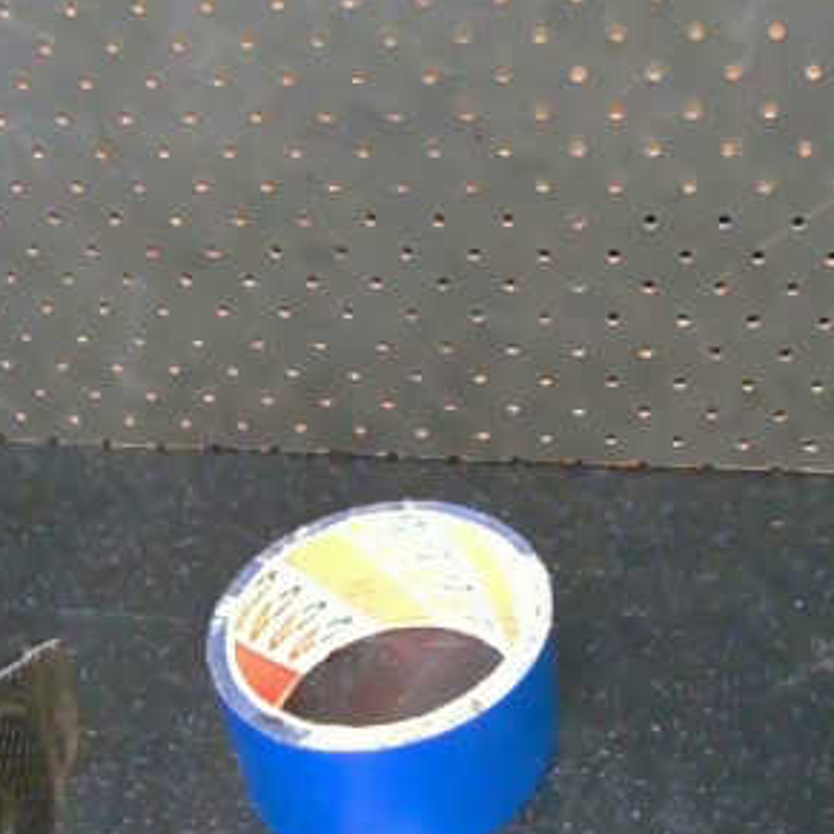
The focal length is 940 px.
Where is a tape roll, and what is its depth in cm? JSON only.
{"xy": [382, 657], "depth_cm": 29.9}
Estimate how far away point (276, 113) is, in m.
0.34
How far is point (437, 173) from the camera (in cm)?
34.1
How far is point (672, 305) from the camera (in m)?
0.35
